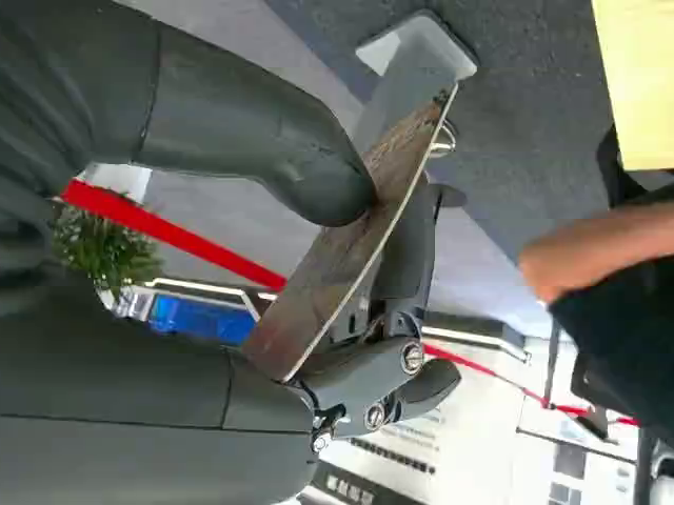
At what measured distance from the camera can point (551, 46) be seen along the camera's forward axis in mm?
1346

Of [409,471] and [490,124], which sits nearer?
[490,124]

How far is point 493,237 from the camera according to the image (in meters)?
2.89

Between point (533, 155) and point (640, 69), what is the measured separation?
168.8 centimetres

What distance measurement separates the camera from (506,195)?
7.629 ft

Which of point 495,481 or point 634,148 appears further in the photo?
point 495,481

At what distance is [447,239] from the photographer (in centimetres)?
312.5

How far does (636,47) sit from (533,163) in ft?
5.80

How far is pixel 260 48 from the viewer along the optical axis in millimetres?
1745

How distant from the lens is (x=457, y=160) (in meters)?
2.13

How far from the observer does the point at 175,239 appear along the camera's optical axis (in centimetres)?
116.2

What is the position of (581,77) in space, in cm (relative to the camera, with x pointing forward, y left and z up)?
(143.0, -79.8, 57.2)

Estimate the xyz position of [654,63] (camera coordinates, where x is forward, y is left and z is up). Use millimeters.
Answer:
(354, -259, 154)

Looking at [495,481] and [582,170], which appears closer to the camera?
[582,170]

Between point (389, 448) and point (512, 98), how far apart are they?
4390mm

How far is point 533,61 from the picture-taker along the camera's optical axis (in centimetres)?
142.6

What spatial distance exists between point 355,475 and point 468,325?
2123 mm

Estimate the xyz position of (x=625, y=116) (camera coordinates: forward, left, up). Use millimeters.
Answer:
(419, -277, 131)

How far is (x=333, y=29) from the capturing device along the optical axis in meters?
1.54

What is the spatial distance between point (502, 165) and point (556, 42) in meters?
0.78

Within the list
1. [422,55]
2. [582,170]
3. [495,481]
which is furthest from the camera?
[495,481]

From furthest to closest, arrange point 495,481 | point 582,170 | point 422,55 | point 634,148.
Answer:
point 495,481, point 582,170, point 422,55, point 634,148

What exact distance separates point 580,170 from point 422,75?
97.3cm
